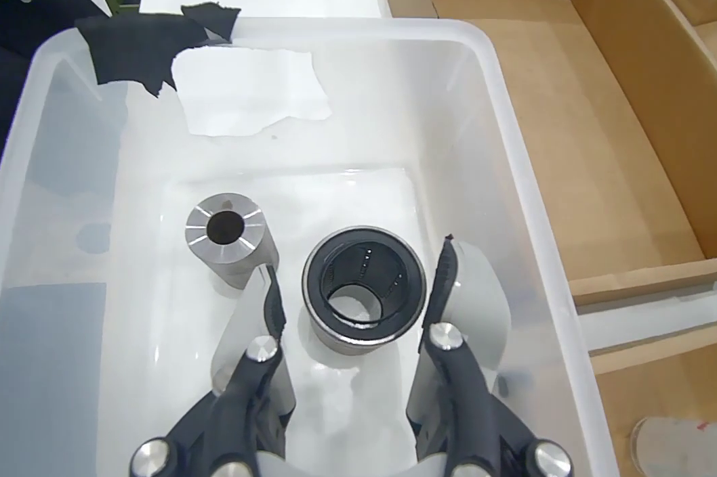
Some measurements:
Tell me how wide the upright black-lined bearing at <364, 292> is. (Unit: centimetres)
About 5.0cm, judging by the image.
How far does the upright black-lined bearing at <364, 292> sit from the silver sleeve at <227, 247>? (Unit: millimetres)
About 78mm.
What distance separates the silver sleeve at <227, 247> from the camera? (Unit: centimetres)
The depth is 15.4cm.
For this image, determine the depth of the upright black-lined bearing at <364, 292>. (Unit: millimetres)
Looks like 189mm.
